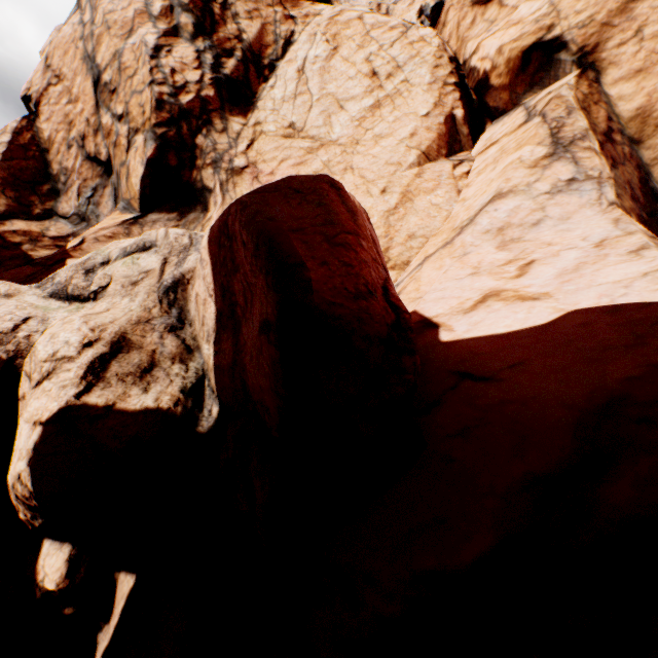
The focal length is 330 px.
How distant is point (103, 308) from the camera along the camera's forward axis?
19.4 ft

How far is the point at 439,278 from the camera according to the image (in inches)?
302

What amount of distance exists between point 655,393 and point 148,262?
25.8ft

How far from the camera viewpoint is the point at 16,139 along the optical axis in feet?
59.9

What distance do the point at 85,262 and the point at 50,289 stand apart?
1245 millimetres

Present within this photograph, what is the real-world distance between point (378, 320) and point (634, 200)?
10.1 m

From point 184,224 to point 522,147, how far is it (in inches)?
527

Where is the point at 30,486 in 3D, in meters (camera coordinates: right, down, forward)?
(-4.06, 2.15, 4.48)

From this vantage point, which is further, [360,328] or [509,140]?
[509,140]

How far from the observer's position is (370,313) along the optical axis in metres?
3.07

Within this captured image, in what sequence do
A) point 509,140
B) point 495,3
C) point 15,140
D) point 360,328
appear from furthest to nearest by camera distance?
point 15,140 → point 495,3 → point 509,140 → point 360,328

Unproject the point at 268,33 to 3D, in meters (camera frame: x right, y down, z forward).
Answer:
(-3.11, -15.30, 17.03)

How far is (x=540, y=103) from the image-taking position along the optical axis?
35.8 feet

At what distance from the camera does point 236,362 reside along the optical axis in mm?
4215

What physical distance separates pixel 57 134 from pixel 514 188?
932 inches

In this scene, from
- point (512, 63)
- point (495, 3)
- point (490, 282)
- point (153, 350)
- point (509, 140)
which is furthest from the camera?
point (495, 3)

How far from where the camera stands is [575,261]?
5926 mm

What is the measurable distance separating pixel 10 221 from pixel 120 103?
8063mm

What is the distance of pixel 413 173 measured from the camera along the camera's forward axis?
11883mm

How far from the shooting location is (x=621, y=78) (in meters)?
10.2

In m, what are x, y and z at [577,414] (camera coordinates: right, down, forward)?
(2.49, 0.86, 3.30)

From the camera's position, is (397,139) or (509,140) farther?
(397,139)

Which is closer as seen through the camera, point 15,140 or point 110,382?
point 110,382
